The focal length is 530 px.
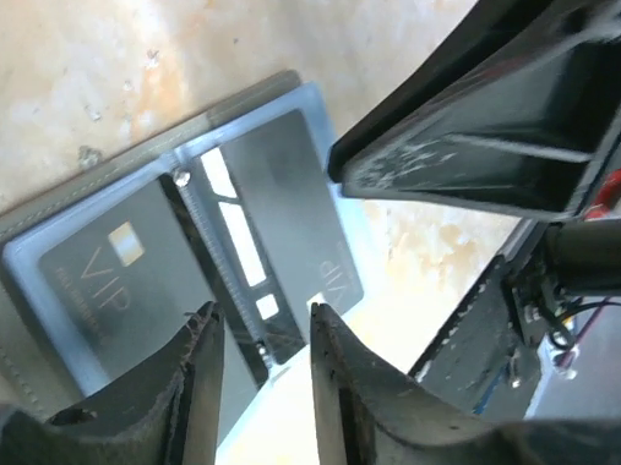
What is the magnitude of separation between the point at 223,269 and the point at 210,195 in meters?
0.027

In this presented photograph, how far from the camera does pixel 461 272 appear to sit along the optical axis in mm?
347

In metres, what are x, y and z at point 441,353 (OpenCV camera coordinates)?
(0.076, 0.071, 0.317)

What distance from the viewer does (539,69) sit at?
16.7 cm

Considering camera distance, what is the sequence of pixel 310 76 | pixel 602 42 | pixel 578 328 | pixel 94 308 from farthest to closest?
pixel 578 328
pixel 310 76
pixel 602 42
pixel 94 308

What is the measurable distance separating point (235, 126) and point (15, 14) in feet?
0.259

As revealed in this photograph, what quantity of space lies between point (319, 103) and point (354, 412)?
0.572 ft

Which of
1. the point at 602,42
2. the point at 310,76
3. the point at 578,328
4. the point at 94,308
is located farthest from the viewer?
the point at 578,328

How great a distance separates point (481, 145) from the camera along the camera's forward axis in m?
0.181

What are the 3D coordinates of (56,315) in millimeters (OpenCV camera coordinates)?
(-68, 22, 136)

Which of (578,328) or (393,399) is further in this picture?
(578,328)

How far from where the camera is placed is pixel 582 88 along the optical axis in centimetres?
17.6

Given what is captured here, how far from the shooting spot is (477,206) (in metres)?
0.189

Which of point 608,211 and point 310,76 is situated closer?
point 608,211

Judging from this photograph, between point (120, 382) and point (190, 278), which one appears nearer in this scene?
point (120, 382)

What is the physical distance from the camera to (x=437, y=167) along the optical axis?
0.597 ft

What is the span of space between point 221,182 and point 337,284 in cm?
7.9

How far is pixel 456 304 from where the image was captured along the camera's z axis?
34.0cm

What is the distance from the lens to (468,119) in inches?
6.80

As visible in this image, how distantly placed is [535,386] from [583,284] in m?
0.088

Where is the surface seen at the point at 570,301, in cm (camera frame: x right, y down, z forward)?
(21.0, 5.7, 44.6)

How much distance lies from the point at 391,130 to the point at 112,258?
0.095 m

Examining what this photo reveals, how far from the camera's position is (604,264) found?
0.417 metres
